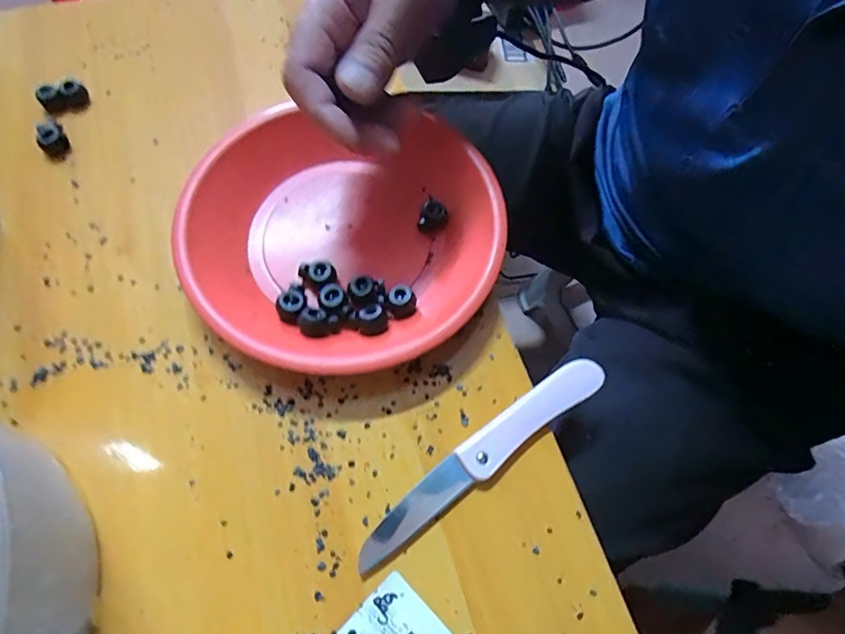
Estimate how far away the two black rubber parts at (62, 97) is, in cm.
35.8
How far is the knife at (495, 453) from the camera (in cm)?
26.3
